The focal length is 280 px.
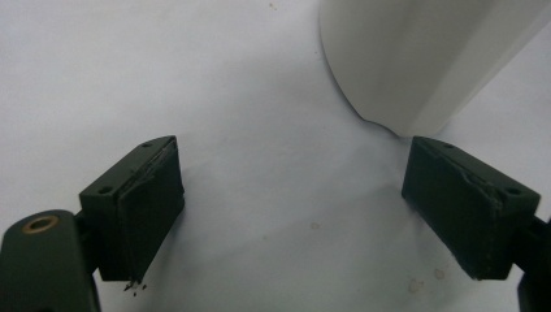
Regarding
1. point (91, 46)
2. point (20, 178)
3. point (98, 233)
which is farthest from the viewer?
point (91, 46)

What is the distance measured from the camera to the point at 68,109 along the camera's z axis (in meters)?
0.12

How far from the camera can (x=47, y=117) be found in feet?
0.39

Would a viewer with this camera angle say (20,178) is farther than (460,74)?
Yes

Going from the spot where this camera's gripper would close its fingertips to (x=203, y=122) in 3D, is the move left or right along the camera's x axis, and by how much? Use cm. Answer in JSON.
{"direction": "left", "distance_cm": 4.0}

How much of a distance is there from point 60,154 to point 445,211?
0.14 m

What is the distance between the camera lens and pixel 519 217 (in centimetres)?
6.2

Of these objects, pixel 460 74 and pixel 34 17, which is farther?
pixel 34 17

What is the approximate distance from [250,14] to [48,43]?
99 millimetres

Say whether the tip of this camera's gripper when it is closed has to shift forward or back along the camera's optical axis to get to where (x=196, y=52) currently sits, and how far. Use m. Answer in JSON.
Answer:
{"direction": "forward", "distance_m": 0.023}

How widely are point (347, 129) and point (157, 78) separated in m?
0.09

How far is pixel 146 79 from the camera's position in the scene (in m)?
0.13

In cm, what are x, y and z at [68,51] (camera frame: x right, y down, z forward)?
(-9.9, -5.0, 13.4)

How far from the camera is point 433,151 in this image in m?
0.08

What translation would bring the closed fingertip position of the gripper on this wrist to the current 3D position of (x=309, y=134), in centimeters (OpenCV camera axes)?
(0.4, -1.1, 0.6)

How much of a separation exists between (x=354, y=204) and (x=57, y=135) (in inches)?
4.85

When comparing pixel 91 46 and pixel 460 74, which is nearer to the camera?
pixel 460 74

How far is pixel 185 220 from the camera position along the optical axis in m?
0.10

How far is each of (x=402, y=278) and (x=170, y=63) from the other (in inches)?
5.16

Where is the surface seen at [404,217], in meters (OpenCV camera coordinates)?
(0.048, 0.023, 0.104)

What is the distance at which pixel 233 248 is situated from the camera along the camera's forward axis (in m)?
0.10

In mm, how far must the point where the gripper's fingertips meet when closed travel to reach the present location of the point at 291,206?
18

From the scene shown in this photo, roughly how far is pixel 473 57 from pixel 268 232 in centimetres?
8.3

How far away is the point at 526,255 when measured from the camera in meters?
0.06

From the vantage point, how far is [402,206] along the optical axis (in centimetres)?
10.5

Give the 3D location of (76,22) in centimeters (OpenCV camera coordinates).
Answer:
(-10.1, -6.8, 14.1)

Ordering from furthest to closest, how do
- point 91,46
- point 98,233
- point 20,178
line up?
point 91,46 → point 20,178 → point 98,233
